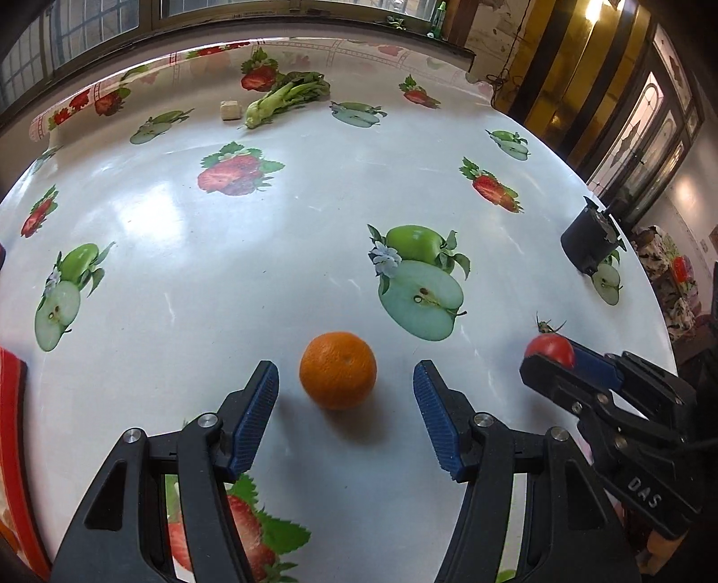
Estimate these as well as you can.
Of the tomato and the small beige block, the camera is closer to the tomato.
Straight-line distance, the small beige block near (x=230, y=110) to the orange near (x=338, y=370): 0.311 metres.
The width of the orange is 0.034 metres.
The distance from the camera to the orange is 0.110 metres.
